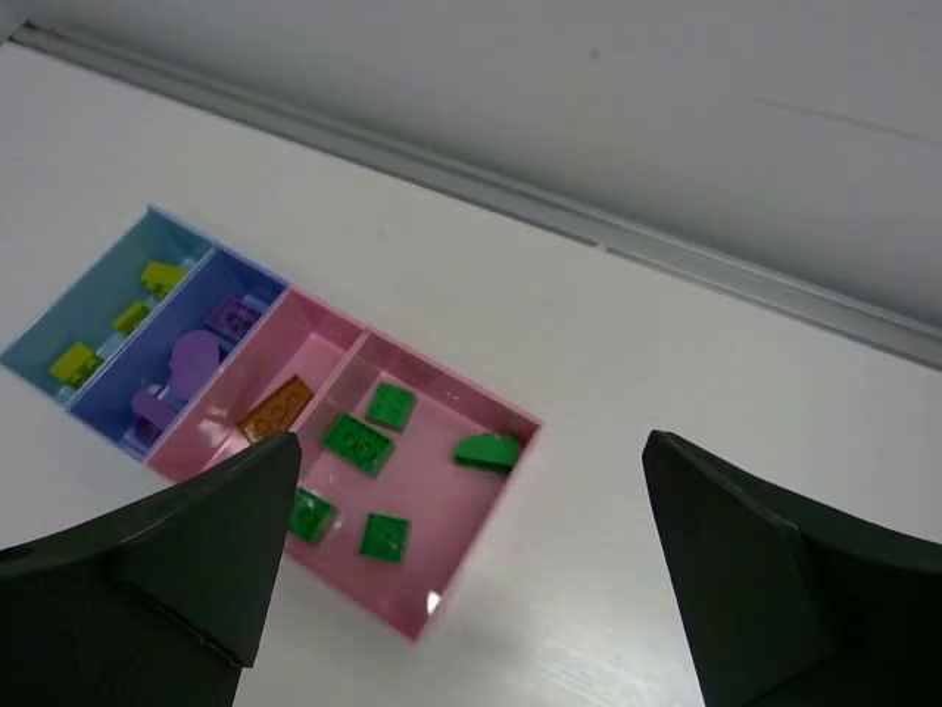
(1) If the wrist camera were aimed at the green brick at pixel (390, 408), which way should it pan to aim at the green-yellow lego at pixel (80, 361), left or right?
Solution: left
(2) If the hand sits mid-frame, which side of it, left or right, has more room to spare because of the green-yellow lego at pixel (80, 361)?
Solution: right
